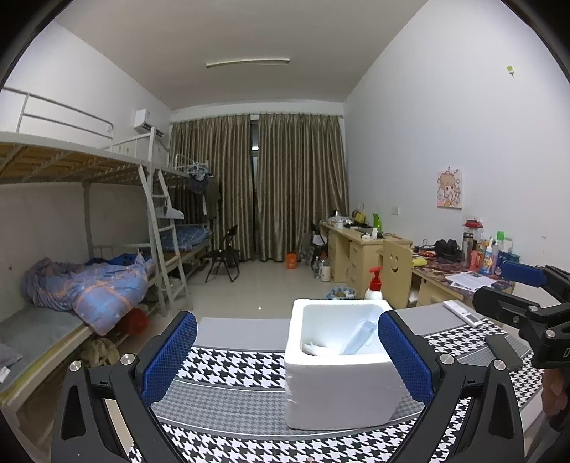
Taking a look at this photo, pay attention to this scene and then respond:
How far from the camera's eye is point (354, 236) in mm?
2189

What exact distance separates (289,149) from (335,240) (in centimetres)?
194.8

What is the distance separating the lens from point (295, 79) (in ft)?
9.12

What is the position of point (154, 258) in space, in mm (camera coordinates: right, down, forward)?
(-1223, 96, 1760)

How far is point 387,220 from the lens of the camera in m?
2.47

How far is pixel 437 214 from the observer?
153.6 centimetres

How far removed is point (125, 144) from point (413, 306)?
146.21 inches

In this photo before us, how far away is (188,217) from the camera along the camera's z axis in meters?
3.78

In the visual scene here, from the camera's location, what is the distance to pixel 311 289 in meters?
2.75

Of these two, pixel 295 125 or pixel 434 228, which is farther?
pixel 295 125

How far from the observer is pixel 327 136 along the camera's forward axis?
3.66 meters

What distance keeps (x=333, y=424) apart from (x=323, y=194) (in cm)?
387.2

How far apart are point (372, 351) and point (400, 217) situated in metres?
2.18

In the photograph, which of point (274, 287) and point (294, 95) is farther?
point (294, 95)

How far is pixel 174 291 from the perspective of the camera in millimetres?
1923

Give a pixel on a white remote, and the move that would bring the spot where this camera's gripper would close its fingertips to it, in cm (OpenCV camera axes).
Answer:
(463, 313), offset (57.8, 18.1, 38.9)

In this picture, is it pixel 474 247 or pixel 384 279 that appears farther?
pixel 384 279

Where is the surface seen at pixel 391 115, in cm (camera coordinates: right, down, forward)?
(122.5, -154.6, 200.8)

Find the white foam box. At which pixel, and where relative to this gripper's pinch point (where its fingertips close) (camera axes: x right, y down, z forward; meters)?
(338,385), offset (0.065, 0.136, 0.099)
